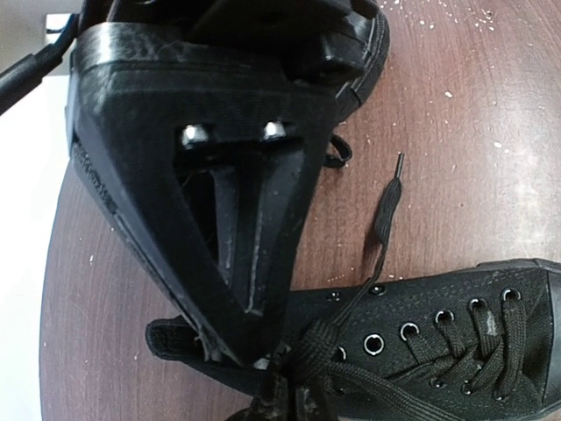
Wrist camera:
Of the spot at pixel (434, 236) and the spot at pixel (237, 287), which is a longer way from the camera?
The more distant is the spot at pixel (434, 236).

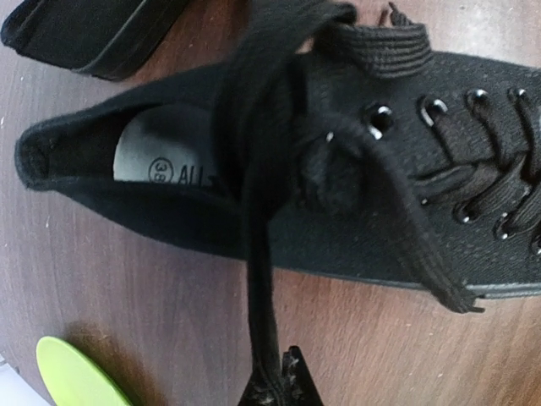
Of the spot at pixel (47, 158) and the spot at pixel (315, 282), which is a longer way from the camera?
The more distant is the spot at pixel (315, 282).

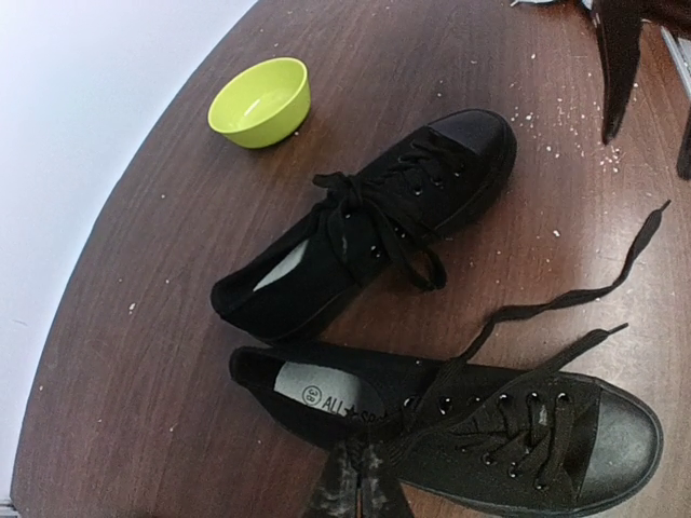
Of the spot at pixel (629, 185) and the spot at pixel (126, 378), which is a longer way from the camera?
The more distant is the spot at pixel (126, 378).

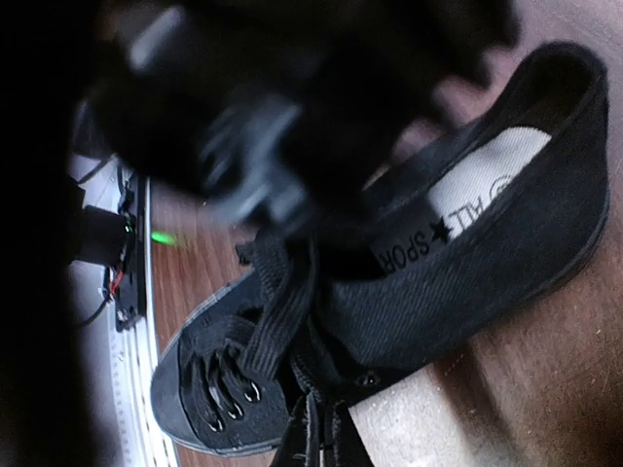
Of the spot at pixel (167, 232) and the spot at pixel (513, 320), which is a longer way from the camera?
The more distant is the spot at pixel (167, 232).

